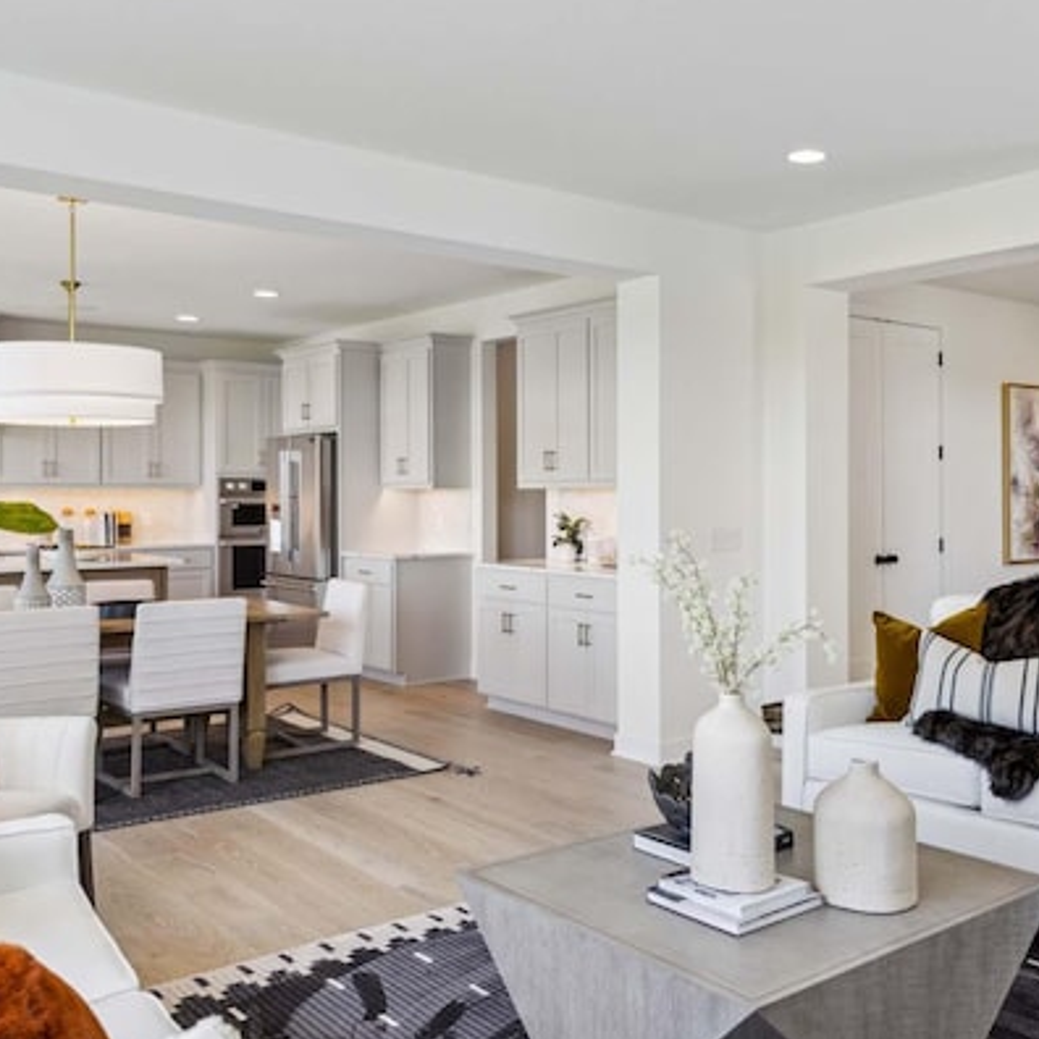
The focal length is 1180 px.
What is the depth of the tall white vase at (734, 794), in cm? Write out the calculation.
Opposite edges: (734, 693), (734, 893)
Real span: about 38.7 cm
Span in pixels = 893 - 693 = 200 px
Distance from the camera = focal length * real span / span in pixels = 1180 * 38.7 / 200 = 228.3 cm
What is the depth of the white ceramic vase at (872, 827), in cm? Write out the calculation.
Opposite edges: (865, 759), (865, 913)
Real span: about 30.2 cm
Span in pixels = 913 - 759 = 154 px
Distance from the camera = focal length * real span / span in pixels = 1180 * 30.2 / 154 = 231.4 cm
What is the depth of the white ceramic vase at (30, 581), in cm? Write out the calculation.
Opposite edges: (26, 545), (37, 609)
Real span: about 27.7 cm
Span in pixels = sqrt((37 - 26)^2 + (609 - 545)^2) = 65 px
Distance from the camera = focal length * real span / span in pixels = 1180 * 27.7 / 65 = 502.9 cm
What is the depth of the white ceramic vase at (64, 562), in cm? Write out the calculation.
Opposite edges: (58, 527), (69, 606)
Real span: about 34.9 cm
Span in pixels = sqrt((69 - 58)^2 + (606 - 527)^2) = 80 px
Distance from the camera = focal length * real span / span in pixels = 1180 * 34.9 / 80 = 514.8 cm
